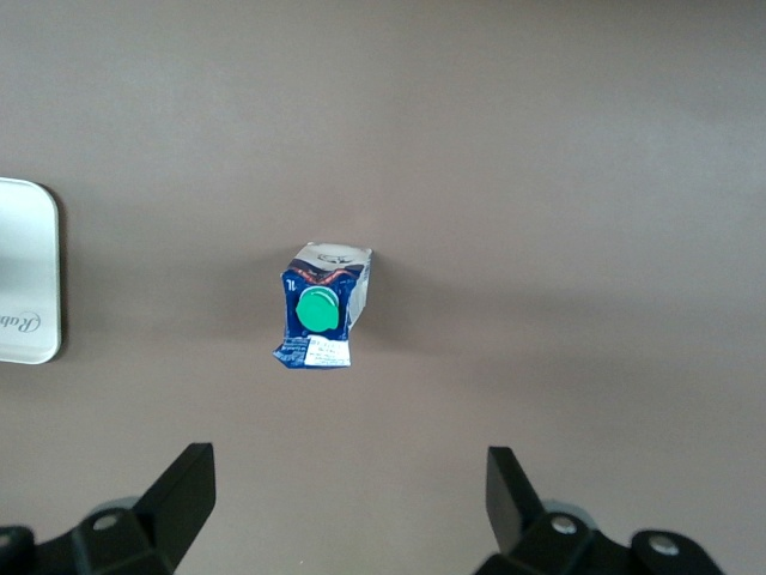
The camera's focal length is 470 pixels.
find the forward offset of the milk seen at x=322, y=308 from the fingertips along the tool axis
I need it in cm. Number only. 20.7
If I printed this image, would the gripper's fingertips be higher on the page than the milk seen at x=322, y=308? no
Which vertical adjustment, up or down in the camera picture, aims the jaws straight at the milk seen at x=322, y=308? up
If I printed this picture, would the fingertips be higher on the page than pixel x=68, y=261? no
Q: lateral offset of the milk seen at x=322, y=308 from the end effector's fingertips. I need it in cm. left 3.7
